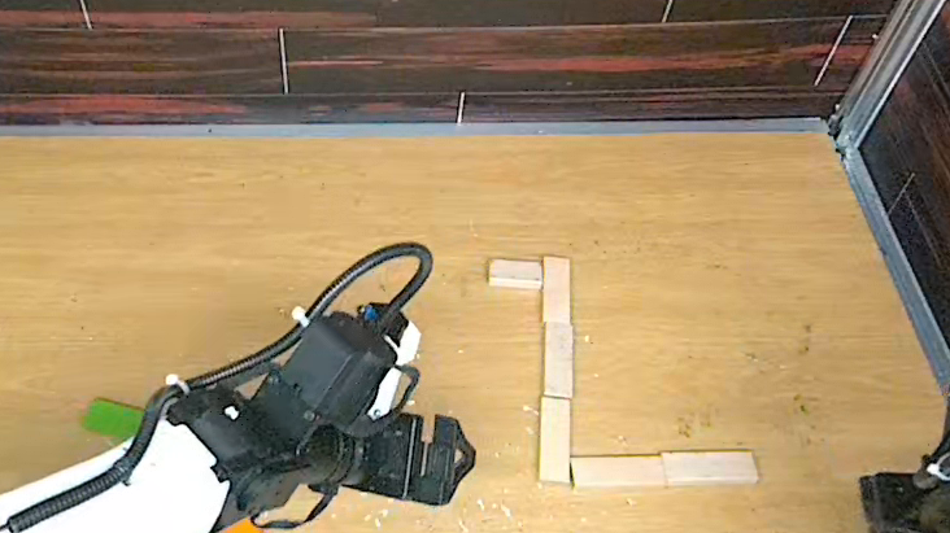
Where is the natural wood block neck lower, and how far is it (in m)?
(558, 346), 1.006 m
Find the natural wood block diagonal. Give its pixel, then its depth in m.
(613, 471), 0.915 m
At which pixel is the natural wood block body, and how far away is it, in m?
(556, 411), 0.960 m
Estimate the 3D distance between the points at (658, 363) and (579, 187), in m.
0.26
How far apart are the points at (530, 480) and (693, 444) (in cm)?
17.7
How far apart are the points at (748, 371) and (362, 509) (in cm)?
43.2
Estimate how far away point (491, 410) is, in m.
0.97
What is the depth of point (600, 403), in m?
0.98
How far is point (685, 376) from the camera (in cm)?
99.9
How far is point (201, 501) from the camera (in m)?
0.56
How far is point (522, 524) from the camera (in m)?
0.90
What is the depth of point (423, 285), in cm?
71.6
